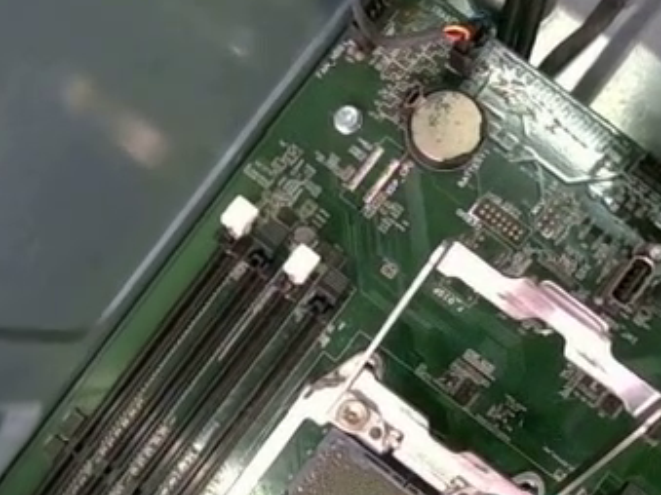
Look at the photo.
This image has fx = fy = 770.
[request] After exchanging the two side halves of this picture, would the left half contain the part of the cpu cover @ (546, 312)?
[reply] yes
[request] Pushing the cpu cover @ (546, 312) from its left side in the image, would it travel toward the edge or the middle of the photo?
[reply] the edge
